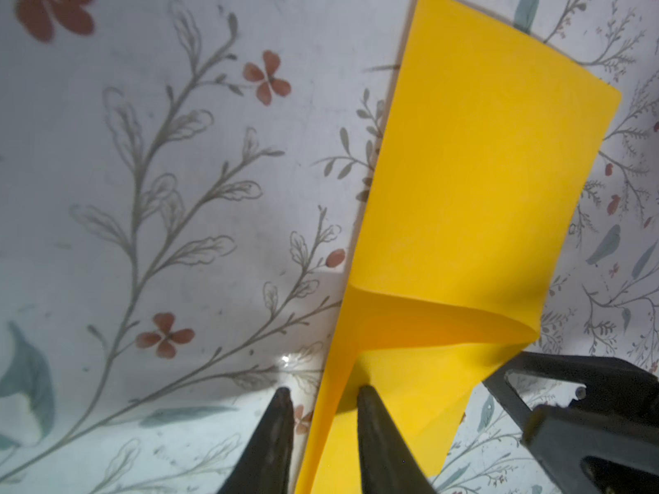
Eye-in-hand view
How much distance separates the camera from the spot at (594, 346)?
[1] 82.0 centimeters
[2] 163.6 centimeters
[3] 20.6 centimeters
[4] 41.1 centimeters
[3]
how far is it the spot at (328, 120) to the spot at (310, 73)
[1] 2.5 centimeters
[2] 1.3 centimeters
[2]
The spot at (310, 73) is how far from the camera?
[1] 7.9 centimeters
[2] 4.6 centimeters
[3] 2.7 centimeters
[1]
